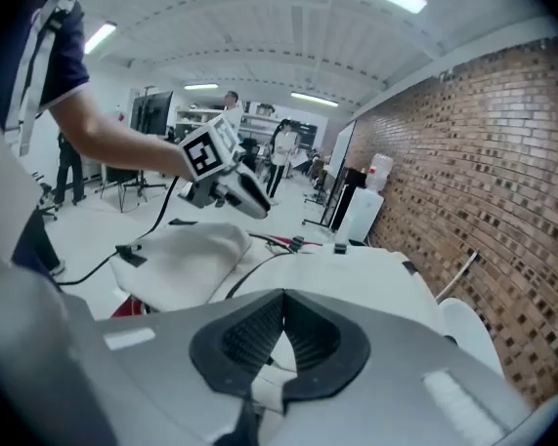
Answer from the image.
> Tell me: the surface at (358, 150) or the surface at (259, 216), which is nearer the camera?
The surface at (259, 216)
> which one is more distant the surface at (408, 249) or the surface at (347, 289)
The surface at (408, 249)
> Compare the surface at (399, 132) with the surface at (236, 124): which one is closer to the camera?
The surface at (399, 132)
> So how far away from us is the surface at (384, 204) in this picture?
1.60 m
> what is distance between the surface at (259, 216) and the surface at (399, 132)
2.28 m
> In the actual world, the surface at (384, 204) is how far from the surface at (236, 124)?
2.42 m
